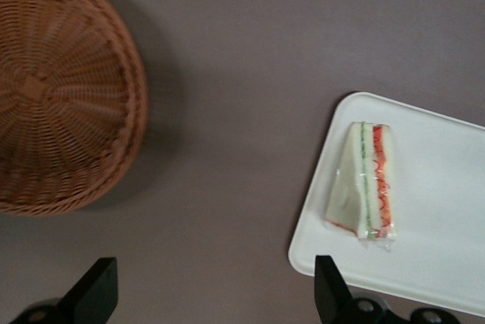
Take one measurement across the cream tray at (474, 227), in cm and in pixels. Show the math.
True span: about 26.8 cm
Edges: (410, 298), (454, 118)
Apparent span = sqrt((454 - 410)^2 + (298 - 118)^2) = 185 px
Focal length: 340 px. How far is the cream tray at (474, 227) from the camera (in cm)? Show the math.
Depth = focal length * true span / apparent span = 340 * 26.8 / 185 = 49.3 cm
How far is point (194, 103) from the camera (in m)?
0.434
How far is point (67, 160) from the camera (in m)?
0.435
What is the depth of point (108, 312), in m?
0.133
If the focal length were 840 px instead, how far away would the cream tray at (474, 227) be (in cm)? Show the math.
Depth = focal length * true span / apparent span = 840 * 26.8 / 185 = 121.7 cm
